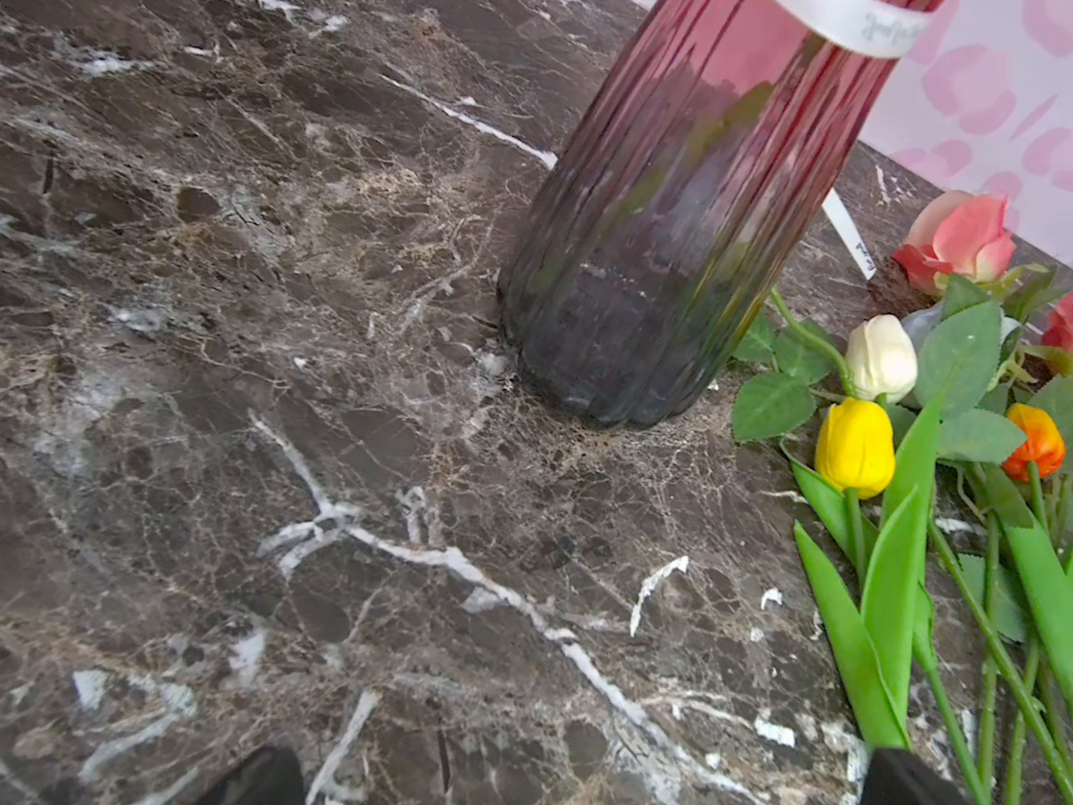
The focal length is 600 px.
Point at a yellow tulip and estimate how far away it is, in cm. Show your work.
Location: (858, 444)
Edges: (849, 487), (866, 400)
Size in pixels = √((866 − 849)² + (487 − 400)²) = 89 px
Actual size ≈ 4.2 cm
Depth = focal length × actual size ÷ size in pixels = 600 × 4.2 ÷ 89 = 28.3 cm
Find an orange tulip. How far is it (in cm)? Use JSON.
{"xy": [1041, 451], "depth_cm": 32.3}
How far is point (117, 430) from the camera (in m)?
0.199
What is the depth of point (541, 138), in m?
0.338
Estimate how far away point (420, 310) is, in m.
0.261
